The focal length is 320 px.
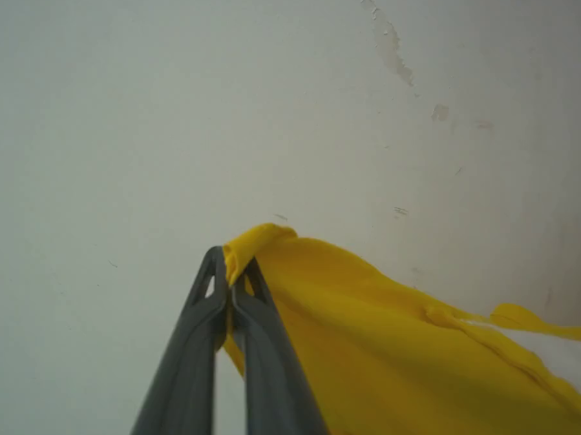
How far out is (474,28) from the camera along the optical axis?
0.368 meters

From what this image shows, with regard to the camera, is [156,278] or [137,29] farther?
[156,278]

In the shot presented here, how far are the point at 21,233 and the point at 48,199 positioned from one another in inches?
1.95

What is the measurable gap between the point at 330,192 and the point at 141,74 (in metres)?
0.236

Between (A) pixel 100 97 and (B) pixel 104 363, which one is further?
(B) pixel 104 363

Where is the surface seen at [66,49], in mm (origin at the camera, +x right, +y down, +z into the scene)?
(-213, -162, 269)

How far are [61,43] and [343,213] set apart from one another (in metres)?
0.341

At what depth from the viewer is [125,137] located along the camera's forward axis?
30.8 centimetres

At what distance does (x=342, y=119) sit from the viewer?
1.205 feet

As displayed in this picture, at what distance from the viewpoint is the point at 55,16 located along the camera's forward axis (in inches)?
10.12

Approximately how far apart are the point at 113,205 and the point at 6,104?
0.145 meters

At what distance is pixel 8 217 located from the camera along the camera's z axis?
0.298 m

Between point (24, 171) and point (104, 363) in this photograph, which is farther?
point (104, 363)

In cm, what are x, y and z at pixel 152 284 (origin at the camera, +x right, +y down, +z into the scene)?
(-16.0, 7.8, 35.4)

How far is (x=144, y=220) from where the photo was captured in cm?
33.8

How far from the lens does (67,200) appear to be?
311mm

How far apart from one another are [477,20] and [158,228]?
420 millimetres

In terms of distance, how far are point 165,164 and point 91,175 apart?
0.260ft

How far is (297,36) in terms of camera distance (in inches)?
12.79

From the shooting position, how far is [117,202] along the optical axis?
0.326m

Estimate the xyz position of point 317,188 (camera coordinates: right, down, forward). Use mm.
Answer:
(29, -32, 369)
